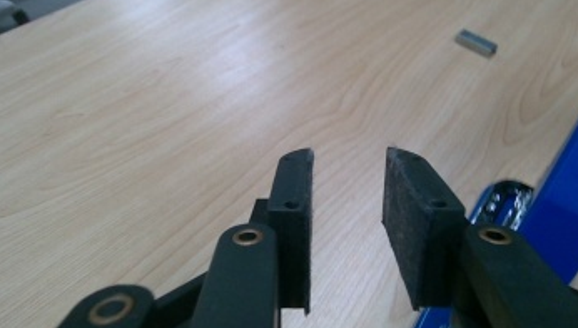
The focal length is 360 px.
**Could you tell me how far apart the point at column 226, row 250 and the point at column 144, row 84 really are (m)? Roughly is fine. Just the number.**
0.29

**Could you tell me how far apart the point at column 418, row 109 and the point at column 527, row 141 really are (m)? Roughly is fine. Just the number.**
0.08

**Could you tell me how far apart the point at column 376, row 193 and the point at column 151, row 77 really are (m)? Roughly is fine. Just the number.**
0.22

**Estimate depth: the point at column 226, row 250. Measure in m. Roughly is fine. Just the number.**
0.07

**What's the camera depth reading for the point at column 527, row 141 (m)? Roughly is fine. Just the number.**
0.25

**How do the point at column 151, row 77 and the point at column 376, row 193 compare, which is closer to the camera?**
point at column 376, row 193

